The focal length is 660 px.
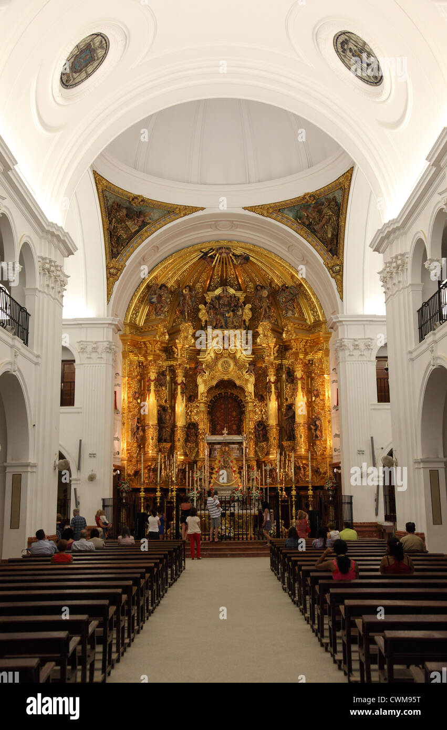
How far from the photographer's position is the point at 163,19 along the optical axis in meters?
13.6

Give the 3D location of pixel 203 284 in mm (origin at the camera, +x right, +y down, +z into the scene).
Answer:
(-846, -3310, 27078)

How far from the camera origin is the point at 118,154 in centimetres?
2116

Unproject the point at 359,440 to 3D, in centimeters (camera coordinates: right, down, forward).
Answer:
(436, 243, 2100)

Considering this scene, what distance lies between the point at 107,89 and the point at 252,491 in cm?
1280

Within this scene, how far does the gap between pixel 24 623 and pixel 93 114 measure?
514 inches

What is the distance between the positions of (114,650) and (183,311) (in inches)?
791

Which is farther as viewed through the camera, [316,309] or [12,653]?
[316,309]

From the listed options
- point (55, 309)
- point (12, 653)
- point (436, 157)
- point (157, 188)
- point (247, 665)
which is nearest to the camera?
point (12, 653)

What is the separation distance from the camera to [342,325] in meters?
22.0

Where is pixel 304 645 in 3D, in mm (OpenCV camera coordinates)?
(904, 3110, 7273)

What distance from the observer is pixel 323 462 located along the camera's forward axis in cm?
2392

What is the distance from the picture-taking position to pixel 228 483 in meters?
25.0

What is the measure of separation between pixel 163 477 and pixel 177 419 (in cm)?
248

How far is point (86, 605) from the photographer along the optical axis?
565cm

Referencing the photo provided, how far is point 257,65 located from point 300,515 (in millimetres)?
10496

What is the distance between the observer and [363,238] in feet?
71.0

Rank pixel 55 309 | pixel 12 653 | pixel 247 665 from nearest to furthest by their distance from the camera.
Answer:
1. pixel 12 653
2. pixel 247 665
3. pixel 55 309

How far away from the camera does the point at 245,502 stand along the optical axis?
21.2m

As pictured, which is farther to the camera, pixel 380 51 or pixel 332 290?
pixel 332 290

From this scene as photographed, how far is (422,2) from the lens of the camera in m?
11.1

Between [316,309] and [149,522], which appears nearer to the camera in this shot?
[149,522]

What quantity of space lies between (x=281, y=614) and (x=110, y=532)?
497 inches
